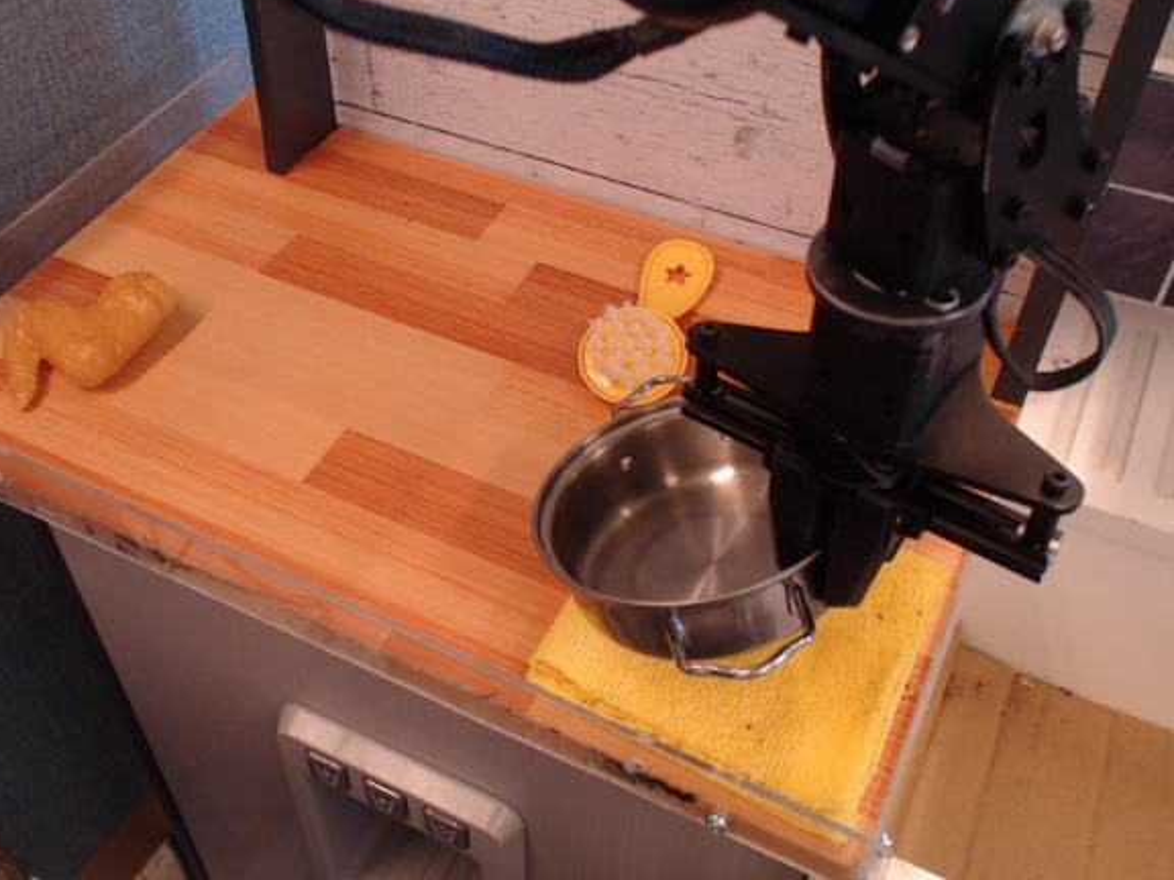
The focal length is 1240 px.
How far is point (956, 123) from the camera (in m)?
0.254
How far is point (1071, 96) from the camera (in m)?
0.235
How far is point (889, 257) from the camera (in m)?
0.263
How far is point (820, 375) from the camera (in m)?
0.297
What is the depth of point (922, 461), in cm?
29.3
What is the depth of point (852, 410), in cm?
29.7
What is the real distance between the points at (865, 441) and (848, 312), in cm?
4.4
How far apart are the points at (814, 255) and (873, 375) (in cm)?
3.2
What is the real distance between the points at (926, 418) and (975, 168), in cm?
7.2
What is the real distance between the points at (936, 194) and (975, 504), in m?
0.096
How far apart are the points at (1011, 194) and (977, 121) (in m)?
0.021
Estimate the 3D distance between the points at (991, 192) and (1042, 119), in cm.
1.7
